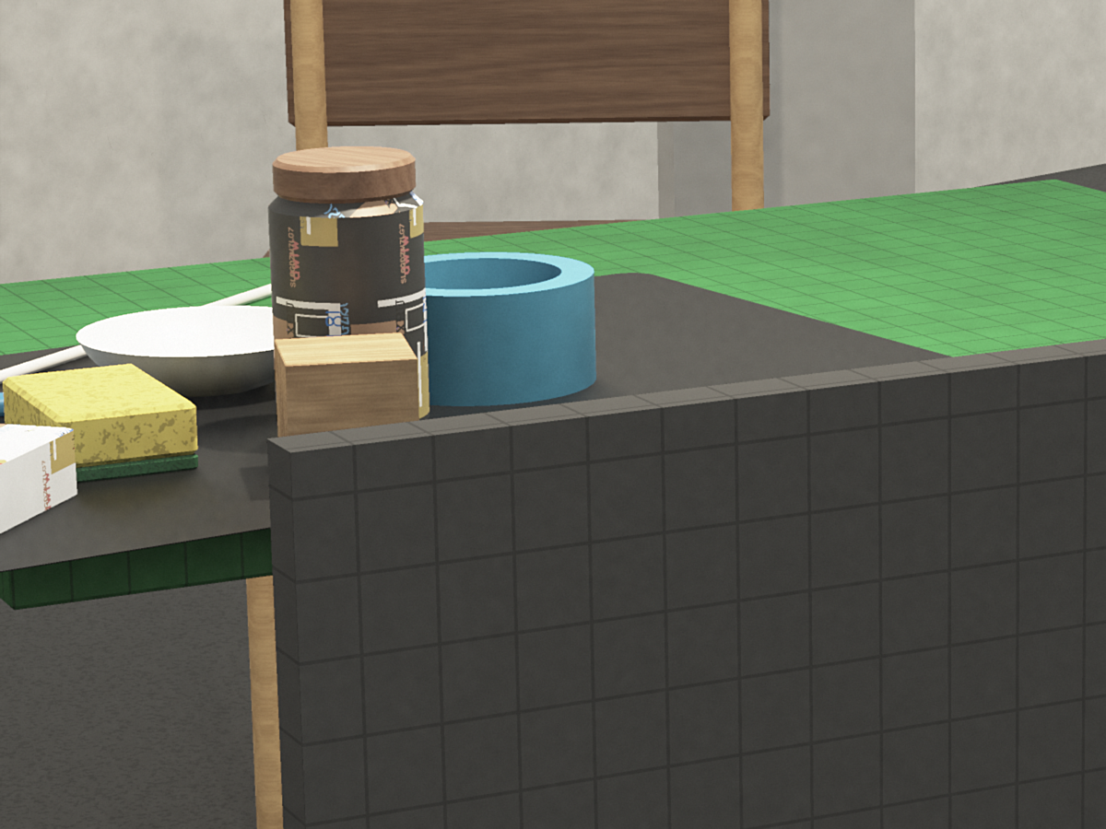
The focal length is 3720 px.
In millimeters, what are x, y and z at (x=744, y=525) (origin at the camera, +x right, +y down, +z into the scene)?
(57, 33, 1118)

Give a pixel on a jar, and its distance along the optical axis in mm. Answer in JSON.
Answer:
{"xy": [348, 249], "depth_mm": 1503}

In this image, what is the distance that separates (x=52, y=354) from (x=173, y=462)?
0.228 meters

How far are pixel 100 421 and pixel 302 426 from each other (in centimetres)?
8.7

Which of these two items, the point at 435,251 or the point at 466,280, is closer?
the point at 466,280

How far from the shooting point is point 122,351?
166.7cm

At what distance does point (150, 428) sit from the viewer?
1.480 metres

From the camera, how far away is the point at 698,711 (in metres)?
1.124

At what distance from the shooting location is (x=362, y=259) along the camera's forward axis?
1.504 metres

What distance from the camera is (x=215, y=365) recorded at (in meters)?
1.595

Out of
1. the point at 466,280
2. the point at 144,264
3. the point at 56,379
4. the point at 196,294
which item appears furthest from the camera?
the point at 144,264

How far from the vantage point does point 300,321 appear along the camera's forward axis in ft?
4.971

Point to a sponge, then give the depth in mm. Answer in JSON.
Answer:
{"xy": [109, 419], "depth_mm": 1473}

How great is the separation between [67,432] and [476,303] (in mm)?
217

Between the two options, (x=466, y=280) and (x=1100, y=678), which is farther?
(x=466, y=280)

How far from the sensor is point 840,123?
3.899 metres

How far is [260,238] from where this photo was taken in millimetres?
5251

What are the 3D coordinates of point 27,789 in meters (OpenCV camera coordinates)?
(-0.454, 0.324, 3.218)

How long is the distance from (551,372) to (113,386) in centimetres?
19.7
